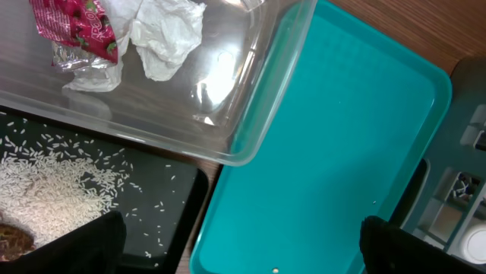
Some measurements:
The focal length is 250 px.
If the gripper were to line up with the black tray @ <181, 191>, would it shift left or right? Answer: I'd say left.
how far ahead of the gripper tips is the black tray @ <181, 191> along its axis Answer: The black tray @ <181, 191>: 0.185 m.
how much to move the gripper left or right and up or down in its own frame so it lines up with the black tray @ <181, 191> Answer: You'd move 0.081 m left and 0.131 m down.
